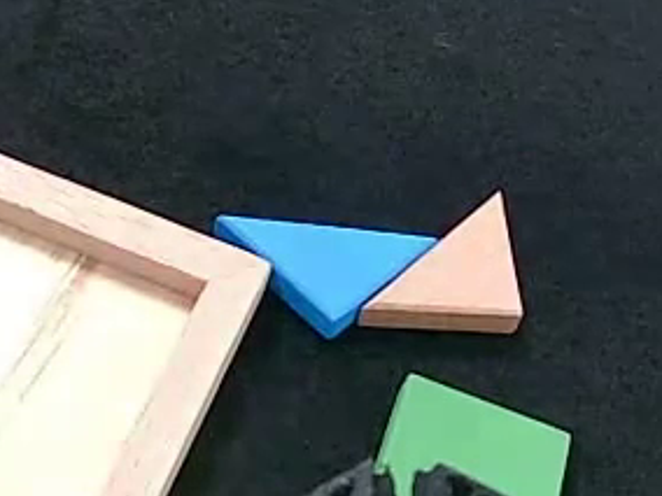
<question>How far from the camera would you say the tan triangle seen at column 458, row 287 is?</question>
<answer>approximately 21.3 cm</answer>
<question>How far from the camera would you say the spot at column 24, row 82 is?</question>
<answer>approximately 23.2 cm</answer>
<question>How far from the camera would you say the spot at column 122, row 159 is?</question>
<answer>approximately 22.5 cm</answer>
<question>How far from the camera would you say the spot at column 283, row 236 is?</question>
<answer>approximately 21.4 cm</answer>
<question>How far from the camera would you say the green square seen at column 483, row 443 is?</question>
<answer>approximately 19.2 cm</answer>
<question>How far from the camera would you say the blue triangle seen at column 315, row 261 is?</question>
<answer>approximately 21.1 cm</answer>
